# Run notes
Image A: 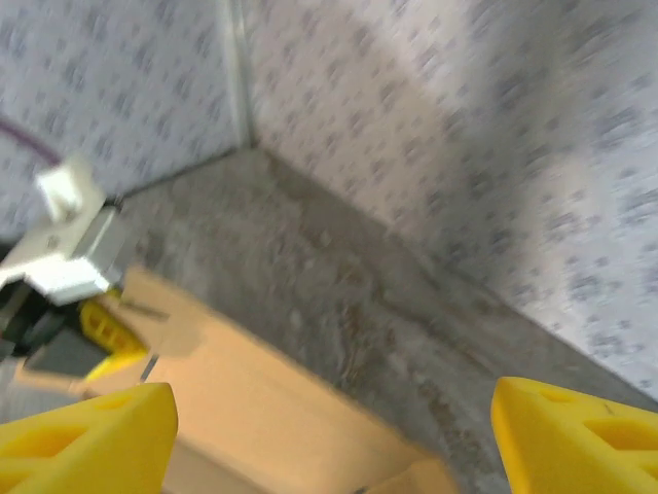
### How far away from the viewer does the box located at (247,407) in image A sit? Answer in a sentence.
The depth at the box located at (247,407) in image A is 30.3 cm.

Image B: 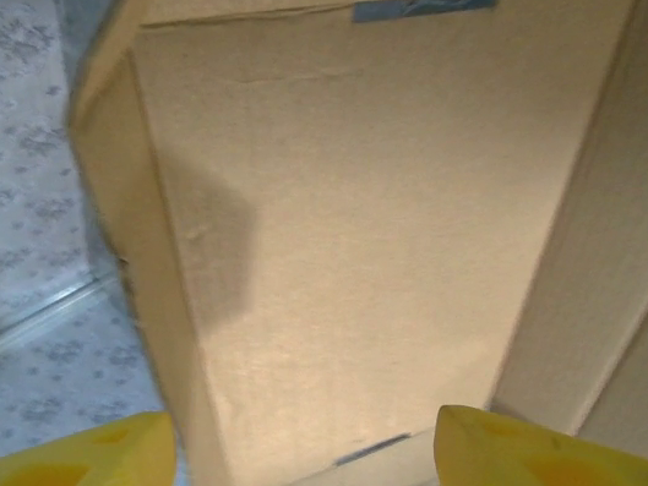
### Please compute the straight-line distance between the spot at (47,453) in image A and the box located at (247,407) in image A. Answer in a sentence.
The spot at (47,453) in image A and the box located at (247,407) in image A sit about 24.5 cm from each other.

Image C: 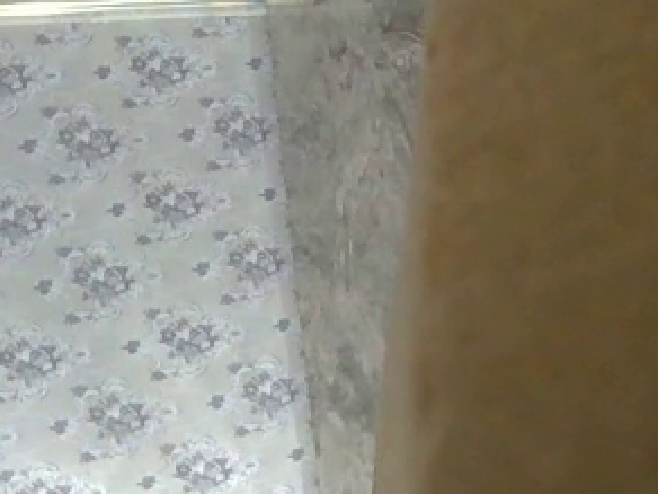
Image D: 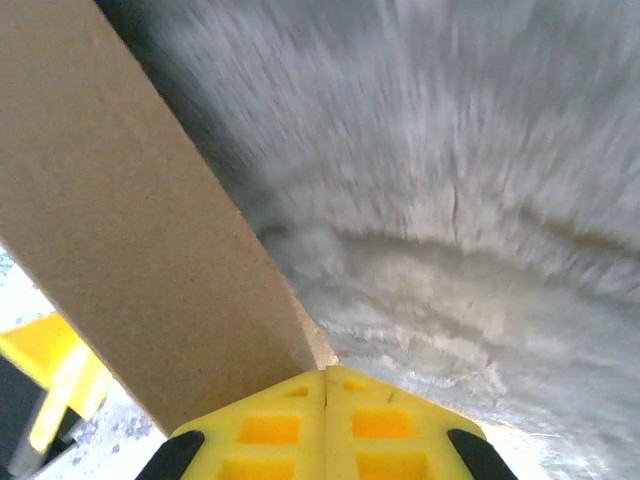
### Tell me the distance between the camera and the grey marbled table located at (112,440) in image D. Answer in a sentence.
The picture puts the grey marbled table located at (112,440) in image D at a depth of 64.0 cm.

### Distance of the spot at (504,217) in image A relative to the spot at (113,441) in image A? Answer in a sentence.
The spot at (113,441) in image A and the spot at (504,217) in image A are 55.1 cm apart.

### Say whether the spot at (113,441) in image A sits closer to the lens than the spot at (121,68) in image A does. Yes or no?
yes

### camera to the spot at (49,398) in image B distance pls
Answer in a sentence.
The depth of the spot at (49,398) in image B is 63.9 cm.

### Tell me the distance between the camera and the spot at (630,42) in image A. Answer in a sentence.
Along the camera's viewing axis, the spot at (630,42) in image A is 35.9 cm out.

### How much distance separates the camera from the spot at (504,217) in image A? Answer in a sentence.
The spot at (504,217) in image A appears at a camera distance of 54.2 cm.

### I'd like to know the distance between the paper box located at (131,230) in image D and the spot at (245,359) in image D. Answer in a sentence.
The actual distance between the paper box located at (131,230) in image D and the spot at (245,359) in image D is close to 3.6 cm.

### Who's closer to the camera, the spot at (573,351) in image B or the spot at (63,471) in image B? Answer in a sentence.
Depth-wise, of the spot at (573,351) in image B and the spot at (63,471) in image B, the nearer is the spot at (63,471) in image B.

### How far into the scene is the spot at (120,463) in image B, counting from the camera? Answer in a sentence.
The distance from the camera to the spot at (120,463) in image B is 6.9 cm.

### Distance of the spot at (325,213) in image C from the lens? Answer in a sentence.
From the look of it, the spot at (325,213) in image C is 63.3 cm from the camera.

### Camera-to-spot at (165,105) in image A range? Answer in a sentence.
The depth of the spot at (165,105) in image A is 76.8 cm.

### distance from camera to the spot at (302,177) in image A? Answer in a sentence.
The depth at the spot at (302,177) in image A is 83.5 cm.

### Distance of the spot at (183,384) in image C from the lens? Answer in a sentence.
Measured from the camera, the spot at (183,384) in image C is 77.0 cm away.

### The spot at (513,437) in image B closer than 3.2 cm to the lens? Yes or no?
no

